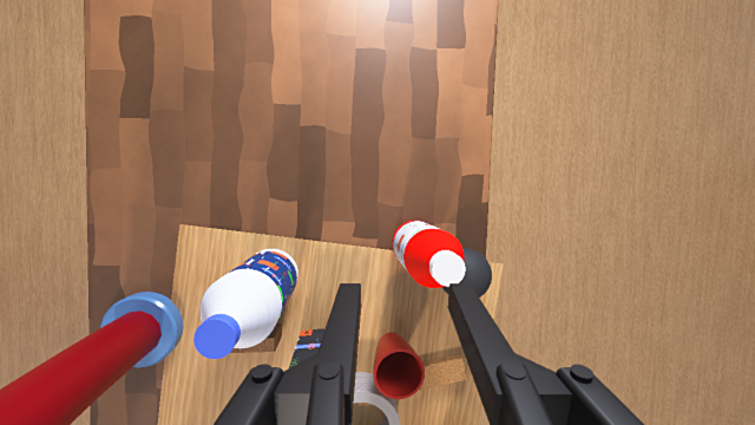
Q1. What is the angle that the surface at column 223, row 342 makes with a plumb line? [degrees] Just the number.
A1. 90

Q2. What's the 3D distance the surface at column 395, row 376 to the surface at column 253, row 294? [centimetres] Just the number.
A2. 23.5

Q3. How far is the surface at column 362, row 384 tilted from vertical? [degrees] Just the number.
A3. 0

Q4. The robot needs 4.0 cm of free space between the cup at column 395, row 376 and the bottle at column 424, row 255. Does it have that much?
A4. Yes

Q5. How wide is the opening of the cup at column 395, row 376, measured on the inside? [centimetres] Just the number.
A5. 5.3

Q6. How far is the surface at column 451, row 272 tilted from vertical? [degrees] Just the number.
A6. 90

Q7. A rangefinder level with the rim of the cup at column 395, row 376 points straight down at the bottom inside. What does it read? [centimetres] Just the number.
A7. 7.0

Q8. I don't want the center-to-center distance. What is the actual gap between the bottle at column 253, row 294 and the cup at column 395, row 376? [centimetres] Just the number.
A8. 12.2

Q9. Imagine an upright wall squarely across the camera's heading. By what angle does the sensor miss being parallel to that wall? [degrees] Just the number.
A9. 84

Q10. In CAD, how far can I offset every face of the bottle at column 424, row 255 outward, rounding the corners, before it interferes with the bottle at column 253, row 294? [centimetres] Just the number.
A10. 12.8

